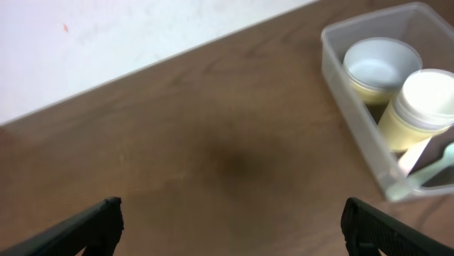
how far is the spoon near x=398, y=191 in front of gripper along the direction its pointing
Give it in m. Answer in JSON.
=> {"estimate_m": 0.173}
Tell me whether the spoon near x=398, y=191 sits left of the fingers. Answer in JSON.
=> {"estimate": false}
